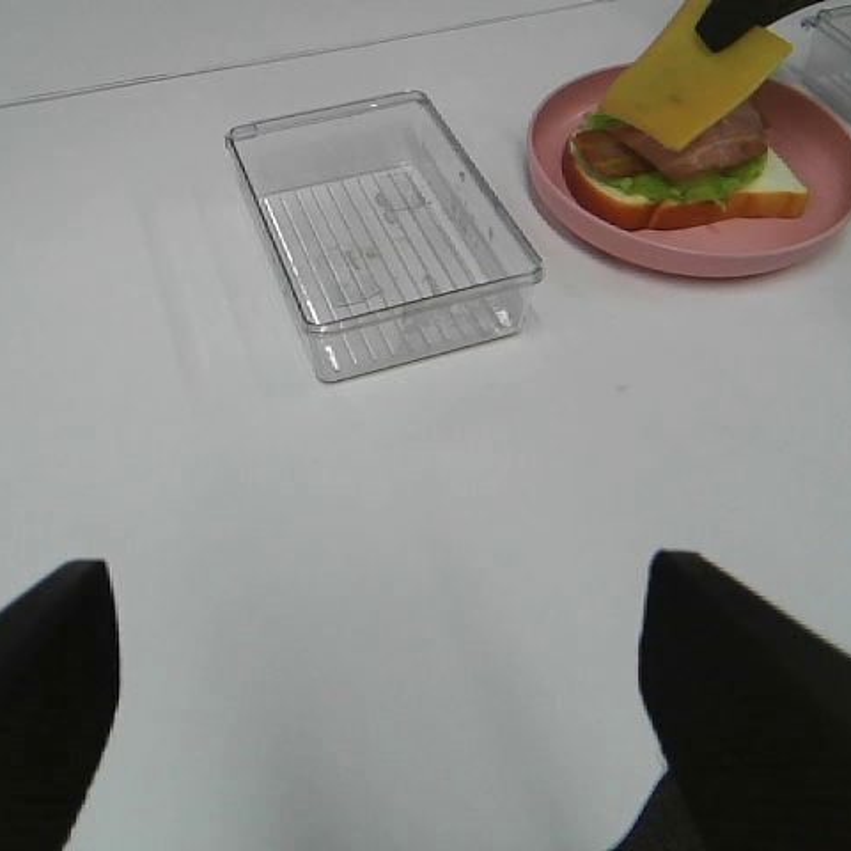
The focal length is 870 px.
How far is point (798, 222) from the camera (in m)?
0.551
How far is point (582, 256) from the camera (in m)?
0.543
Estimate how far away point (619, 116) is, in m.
0.544
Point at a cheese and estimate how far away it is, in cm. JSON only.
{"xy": [681, 87], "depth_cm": 51.1}
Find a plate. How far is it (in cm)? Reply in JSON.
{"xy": [811, 137], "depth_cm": 58.5}
